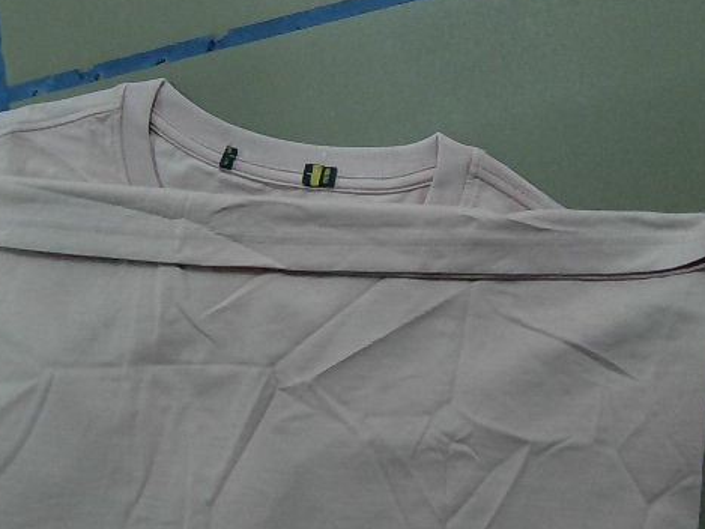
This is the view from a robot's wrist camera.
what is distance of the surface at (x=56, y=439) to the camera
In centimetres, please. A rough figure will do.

Its depth is about 35 cm.

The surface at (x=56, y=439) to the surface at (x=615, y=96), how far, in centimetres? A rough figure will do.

roughly 33 cm

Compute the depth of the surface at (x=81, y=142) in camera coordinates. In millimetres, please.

I'd estimate 376 mm.

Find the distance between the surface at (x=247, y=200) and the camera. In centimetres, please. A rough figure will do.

Estimated at 35 cm.

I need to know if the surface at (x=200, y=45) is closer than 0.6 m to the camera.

yes

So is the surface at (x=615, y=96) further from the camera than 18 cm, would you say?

yes

